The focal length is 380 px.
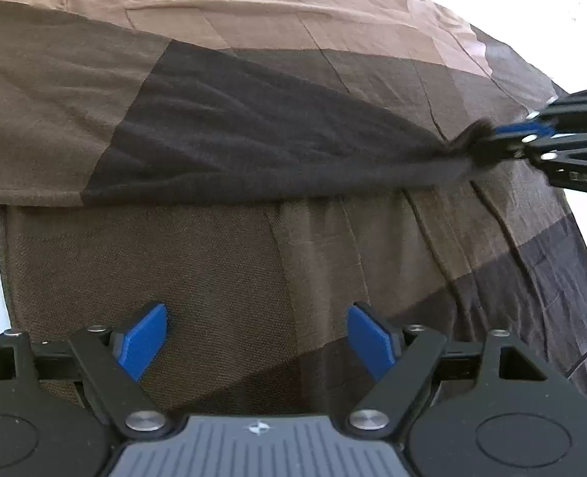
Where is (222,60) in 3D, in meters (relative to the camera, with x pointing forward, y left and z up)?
(0.222, 0.044, 0.114)

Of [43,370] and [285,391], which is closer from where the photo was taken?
[43,370]

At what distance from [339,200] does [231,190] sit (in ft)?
0.200

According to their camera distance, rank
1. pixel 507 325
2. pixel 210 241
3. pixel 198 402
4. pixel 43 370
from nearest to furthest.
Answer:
pixel 43 370 → pixel 198 402 → pixel 210 241 → pixel 507 325

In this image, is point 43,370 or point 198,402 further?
point 198,402

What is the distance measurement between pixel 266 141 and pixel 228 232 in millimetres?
61

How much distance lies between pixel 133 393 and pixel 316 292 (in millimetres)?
121

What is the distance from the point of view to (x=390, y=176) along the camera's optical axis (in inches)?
9.01

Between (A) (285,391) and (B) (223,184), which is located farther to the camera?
(B) (223,184)

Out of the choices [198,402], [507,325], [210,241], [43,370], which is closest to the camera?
[43,370]

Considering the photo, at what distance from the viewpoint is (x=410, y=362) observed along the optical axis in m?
0.082

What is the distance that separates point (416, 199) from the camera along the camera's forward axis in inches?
9.15

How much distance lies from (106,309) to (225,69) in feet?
0.527

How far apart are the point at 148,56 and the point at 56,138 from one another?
8.1 centimetres

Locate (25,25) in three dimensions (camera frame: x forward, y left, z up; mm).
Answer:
(177, 178, 142)

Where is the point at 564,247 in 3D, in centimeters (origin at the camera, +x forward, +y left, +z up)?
(29.1, -25.7, -1.3)

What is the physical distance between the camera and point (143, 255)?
6.17 inches

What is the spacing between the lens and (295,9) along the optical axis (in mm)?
276

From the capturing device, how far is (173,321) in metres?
0.151

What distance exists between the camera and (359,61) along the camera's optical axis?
0.278 m

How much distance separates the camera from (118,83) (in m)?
0.187

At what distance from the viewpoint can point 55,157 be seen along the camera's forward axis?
0.157 meters

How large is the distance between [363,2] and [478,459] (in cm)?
39.7
